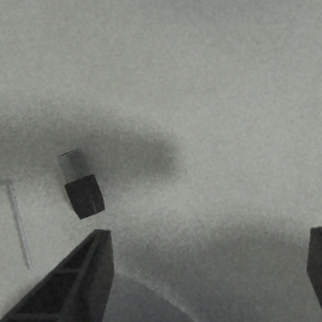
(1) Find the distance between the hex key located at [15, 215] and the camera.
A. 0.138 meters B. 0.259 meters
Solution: B.
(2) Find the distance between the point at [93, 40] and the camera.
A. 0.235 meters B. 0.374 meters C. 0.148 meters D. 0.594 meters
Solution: A.
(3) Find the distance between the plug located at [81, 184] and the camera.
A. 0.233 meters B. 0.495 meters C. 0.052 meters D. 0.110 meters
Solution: A.
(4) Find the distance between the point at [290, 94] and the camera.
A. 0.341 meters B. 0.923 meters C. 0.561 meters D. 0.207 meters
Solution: D.
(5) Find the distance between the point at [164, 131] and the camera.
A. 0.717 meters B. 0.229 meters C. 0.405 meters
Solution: B.
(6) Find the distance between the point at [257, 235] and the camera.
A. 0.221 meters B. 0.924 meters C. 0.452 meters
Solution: A.
